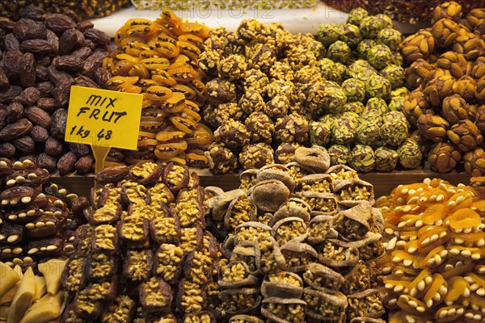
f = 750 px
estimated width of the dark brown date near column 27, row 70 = 0.019 metres
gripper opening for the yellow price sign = 0.087 metres
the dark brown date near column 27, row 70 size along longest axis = 0.043 metres
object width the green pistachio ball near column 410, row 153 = 0.037 metres
